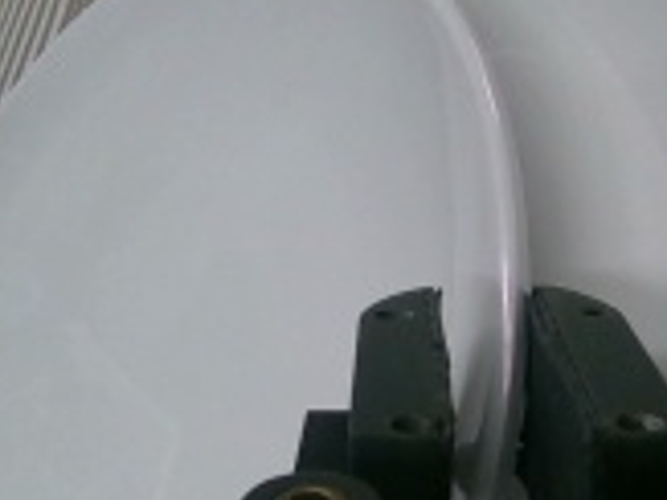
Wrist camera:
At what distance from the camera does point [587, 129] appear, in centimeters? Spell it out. Eleven centimetres.
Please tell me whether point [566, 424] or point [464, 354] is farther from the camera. Point [464, 354].
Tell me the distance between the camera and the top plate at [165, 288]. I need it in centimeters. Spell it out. Twenty centimetres.
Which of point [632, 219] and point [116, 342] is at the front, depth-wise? Point [632, 219].
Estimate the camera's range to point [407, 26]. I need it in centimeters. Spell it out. Fourteen centimetres.
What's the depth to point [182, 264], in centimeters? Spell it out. Twenty centimetres.
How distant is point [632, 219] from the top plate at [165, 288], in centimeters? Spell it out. Twelve centimetres.
